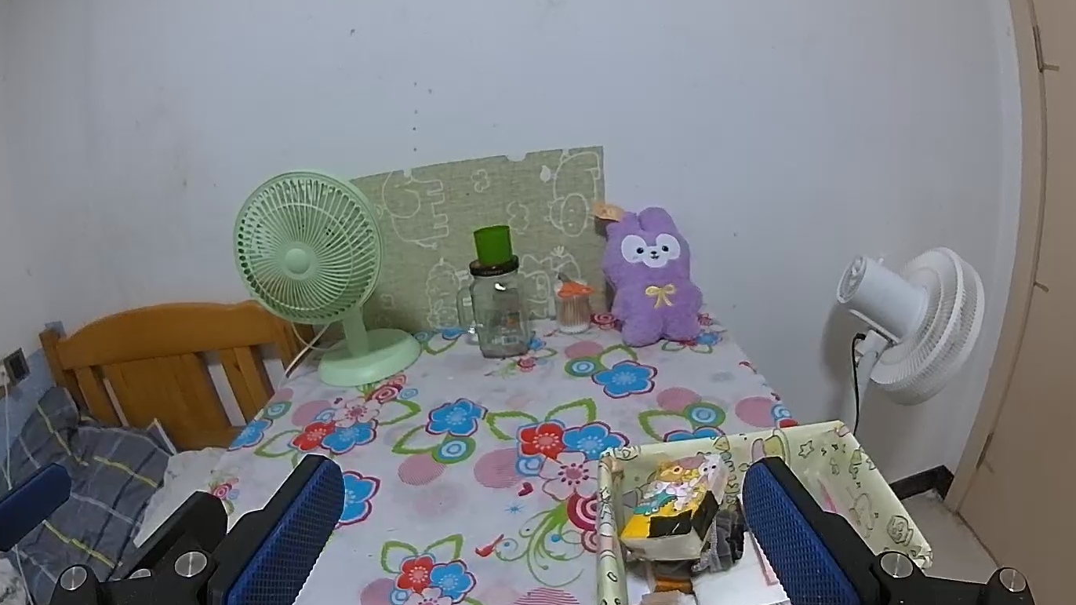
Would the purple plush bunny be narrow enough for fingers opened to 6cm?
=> no
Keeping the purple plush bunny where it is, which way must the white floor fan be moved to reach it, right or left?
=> left
